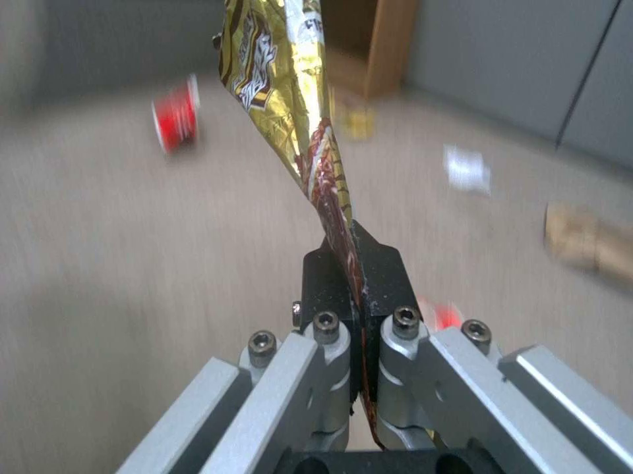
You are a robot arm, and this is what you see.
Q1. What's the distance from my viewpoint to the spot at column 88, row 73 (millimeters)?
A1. 655 mm

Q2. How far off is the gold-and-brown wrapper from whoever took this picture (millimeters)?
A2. 124 mm

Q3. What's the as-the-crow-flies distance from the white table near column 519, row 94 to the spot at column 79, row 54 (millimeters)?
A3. not visible

